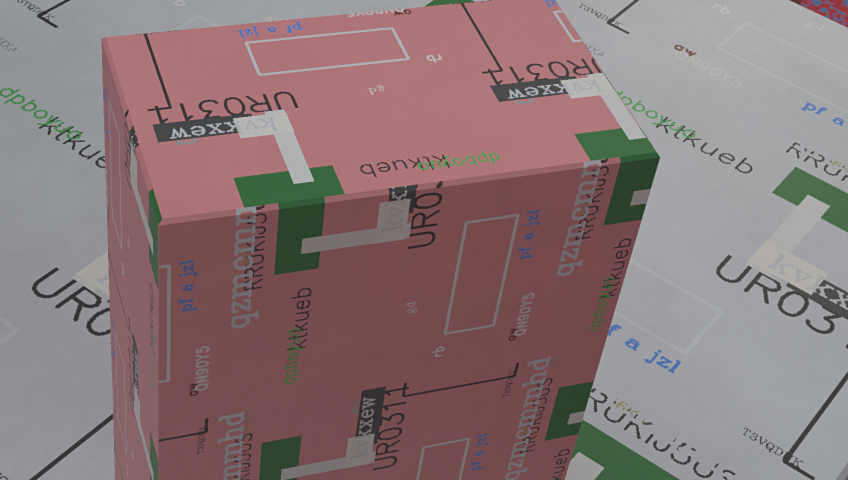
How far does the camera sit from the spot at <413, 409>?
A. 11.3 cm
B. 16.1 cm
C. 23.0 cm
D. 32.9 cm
D. 32.9 cm
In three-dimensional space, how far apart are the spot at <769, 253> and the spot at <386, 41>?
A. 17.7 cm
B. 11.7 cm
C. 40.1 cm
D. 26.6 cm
D. 26.6 cm
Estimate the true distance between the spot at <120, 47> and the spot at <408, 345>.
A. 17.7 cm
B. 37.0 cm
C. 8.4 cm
C. 8.4 cm
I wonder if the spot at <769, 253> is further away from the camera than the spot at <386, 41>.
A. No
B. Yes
B. Yes
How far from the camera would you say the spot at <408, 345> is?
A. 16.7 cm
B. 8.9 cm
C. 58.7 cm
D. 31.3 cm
D. 31.3 cm
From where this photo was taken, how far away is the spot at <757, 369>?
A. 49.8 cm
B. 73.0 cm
A. 49.8 cm
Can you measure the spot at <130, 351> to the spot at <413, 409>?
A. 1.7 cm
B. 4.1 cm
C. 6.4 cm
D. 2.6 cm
C. 6.4 cm
